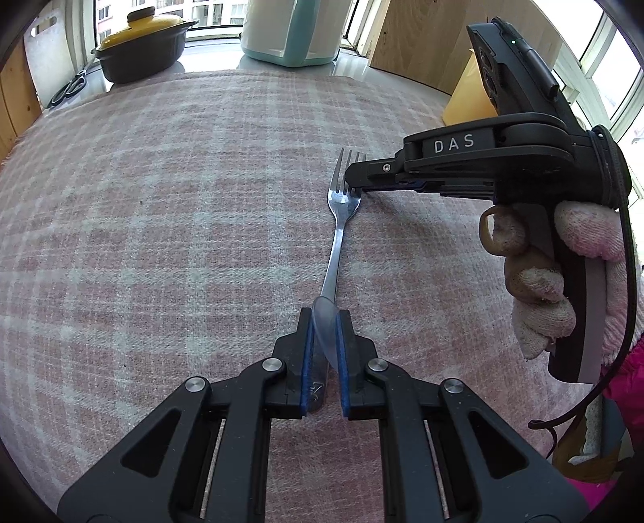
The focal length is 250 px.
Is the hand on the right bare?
No, it is wearing a glove.

Say the depth of the pink plaid cloth at (x=181, y=225). Reply in plain English.
Around 139 millimeters.

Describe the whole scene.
A table covered with a pink and white plaid cloth holds a metal fork and a spoon, with the black jaws of a gripper around the spoon. On the right, a gloved hand holds another black gripper marked DAS, with its tip at the fork's tines. A dark pot with a yellow lid and a white container with a pale green handle stand near the windows at the back.

As seen in the photo, which lies farther from the camera: the spot at pixel (x=245, y=69) or the spot at pixel (x=368, y=62)? Reply in plain English.
Looks like the spot at pixel (x=368, y=62).

please estimate depth for the spot at pixel (x=472, y=147)
Reply in plain English.
The spot at pixel (x=472, y=147) sits about 82 millimeters away.

Can you tell if the metal fork at (x=337, y=237) is more than 400 millimeters away from the camera?
no

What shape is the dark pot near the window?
It is round, with a small handle sticking out at the side.

